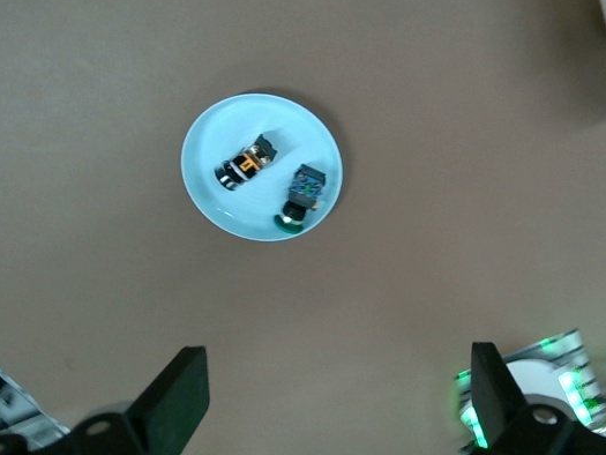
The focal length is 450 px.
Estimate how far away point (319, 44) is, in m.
0.484
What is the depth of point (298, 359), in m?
0.659
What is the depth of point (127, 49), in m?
0.477
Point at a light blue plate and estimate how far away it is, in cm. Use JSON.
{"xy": [226, 128], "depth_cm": 51.4}
